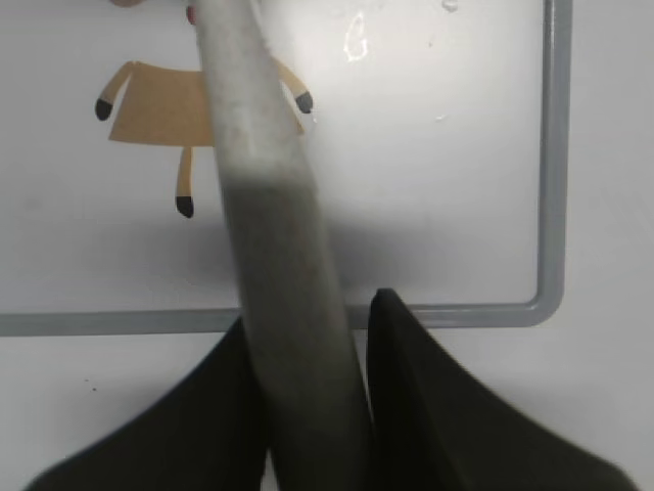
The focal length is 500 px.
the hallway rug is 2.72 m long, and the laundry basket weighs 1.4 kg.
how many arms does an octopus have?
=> an octopus has eight arms.
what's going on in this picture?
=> a dark gripper is holding a long, blurry whitish object above a white surface with a grey border and a tan cartoon animal on it.
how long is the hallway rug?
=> the hallway rug is 2.72 m long.
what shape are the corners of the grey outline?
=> rounded
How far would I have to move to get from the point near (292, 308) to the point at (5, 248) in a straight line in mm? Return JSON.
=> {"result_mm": 134}
